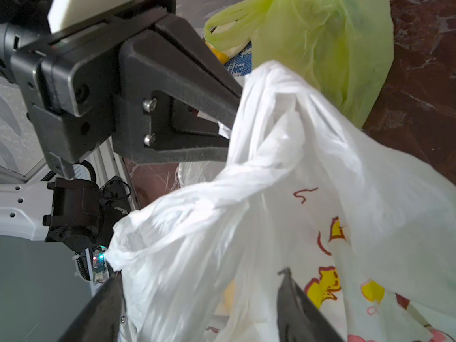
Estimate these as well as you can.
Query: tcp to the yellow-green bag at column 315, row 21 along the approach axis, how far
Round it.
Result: 0.27 m.
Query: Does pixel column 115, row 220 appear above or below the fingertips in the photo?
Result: Above.
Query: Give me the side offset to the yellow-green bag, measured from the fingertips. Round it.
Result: 0.13 m right.
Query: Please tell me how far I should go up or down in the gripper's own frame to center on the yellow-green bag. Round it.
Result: 0.06 m up.
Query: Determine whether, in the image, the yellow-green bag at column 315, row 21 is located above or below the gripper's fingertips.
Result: Above.
